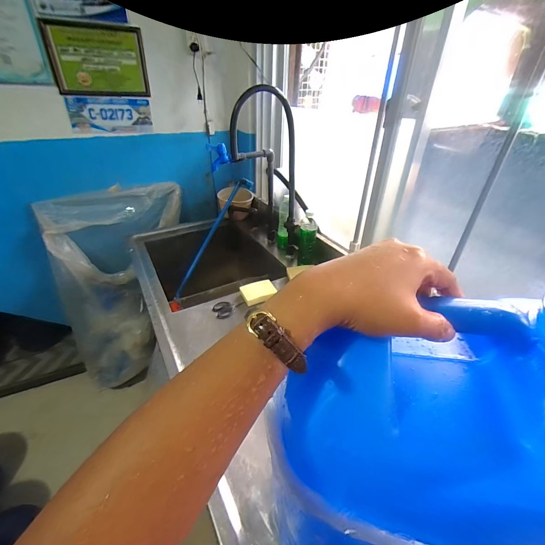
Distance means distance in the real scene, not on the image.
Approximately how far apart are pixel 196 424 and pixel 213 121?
1415 millimetres

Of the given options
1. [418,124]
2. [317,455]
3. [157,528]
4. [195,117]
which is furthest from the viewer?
[195,117]

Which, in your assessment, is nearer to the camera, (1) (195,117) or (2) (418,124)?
(2) (418,124)

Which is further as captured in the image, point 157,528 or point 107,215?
point 107,215

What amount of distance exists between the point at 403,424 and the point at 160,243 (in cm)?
117.9

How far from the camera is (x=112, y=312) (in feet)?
4.234

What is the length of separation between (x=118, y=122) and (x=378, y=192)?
3.502 feet

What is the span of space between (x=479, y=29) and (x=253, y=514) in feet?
5.331

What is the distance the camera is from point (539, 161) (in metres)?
0.513

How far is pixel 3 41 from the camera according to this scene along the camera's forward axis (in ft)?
2.974

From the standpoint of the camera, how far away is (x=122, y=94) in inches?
44.45

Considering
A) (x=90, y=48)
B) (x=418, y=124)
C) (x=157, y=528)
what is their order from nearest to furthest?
(x=157, y=528), (x=418, y=124), (x=90, y=48)

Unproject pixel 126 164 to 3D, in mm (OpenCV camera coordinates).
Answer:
(-670, -495, 1310)

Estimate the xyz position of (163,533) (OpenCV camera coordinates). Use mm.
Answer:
(-59, 142, 155)

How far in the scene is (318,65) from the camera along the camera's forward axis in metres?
2.249

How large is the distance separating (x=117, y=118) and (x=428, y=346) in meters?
1.371

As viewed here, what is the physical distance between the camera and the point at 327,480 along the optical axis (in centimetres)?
22.7

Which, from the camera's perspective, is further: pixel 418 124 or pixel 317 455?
pixel 418 124

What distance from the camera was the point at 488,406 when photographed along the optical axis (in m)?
0.215

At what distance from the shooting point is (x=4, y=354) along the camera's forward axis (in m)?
1.595

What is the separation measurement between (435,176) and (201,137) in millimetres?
1019

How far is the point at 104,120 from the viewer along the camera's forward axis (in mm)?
1143

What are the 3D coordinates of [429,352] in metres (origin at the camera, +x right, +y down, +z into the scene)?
(0.142, 0.072, 0.257)
